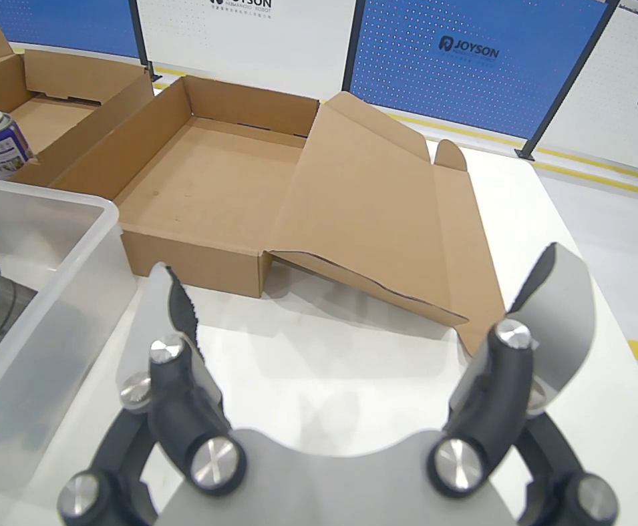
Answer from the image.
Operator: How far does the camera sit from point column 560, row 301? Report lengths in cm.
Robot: 8
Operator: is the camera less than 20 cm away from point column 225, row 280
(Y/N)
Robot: N
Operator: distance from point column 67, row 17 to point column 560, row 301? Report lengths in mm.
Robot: 3361
